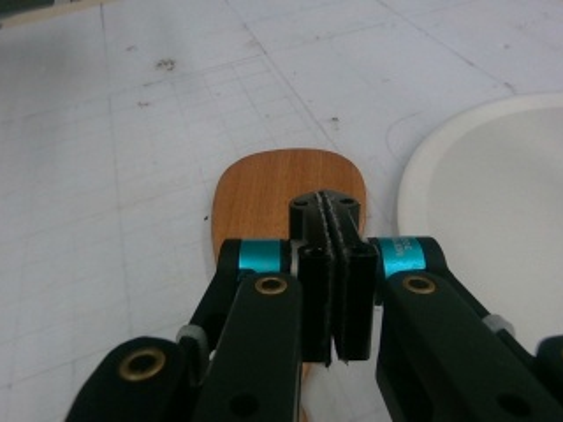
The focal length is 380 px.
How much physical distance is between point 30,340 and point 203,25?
0.987 ft

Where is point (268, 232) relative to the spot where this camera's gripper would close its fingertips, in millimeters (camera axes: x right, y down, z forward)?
(-15, 4, 64)

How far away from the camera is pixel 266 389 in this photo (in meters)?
0.045

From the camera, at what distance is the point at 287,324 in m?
0.055

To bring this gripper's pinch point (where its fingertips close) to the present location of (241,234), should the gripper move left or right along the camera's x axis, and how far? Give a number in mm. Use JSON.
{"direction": "left", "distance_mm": 27}

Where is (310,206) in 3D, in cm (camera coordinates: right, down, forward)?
(0.7, -0.1, 8.9)

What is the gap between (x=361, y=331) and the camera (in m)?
0.074

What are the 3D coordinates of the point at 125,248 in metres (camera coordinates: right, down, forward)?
(-0.076, 0.019, 0.187)

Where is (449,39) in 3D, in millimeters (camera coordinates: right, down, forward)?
(131, -134, 297)

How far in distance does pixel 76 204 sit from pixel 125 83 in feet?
0.421

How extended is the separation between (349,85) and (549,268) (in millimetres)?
172

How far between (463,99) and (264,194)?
5.86 inches

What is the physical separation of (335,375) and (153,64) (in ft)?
0.916

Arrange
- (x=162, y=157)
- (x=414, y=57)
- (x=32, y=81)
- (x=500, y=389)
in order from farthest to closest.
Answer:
(x=32, y=81) > (x=414, y=57) > (x=162, y=157) > (x=500, y=389)

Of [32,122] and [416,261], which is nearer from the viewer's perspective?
[416,261]

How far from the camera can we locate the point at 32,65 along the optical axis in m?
0.331

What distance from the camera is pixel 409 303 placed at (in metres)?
0.061

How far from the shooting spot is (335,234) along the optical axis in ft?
0.258

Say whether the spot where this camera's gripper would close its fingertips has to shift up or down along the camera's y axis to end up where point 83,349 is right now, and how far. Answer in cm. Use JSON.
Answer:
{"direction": "down", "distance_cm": 5.0}

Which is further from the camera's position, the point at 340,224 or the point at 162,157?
the point at 162,157

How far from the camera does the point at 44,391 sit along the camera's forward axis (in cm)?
14.4

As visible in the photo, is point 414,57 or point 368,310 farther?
point 414,57

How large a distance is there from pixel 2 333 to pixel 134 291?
0.186 feet

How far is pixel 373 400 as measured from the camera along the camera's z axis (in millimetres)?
132

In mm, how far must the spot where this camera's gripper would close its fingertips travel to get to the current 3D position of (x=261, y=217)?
72

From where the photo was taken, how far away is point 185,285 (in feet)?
0.556

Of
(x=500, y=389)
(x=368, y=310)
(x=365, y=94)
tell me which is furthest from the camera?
(x=365, y=94)
